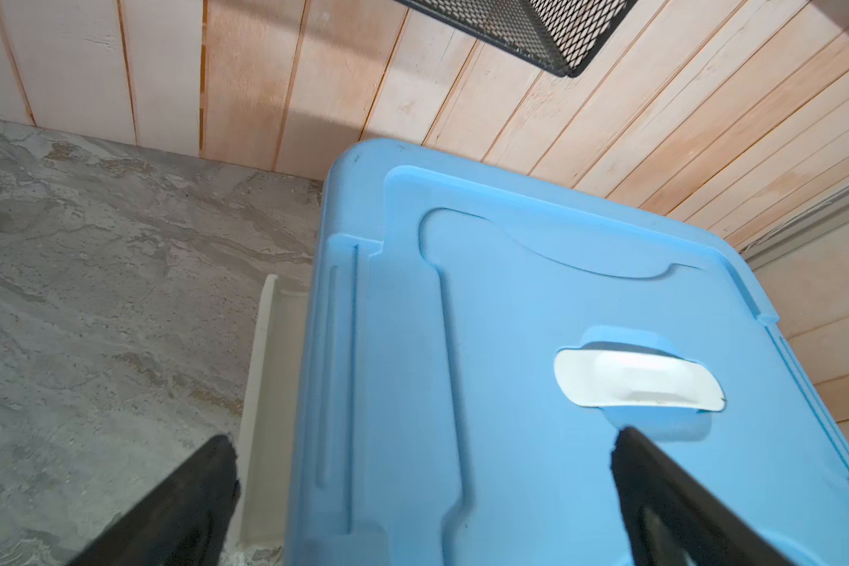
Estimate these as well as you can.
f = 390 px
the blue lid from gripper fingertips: 10.9 cm
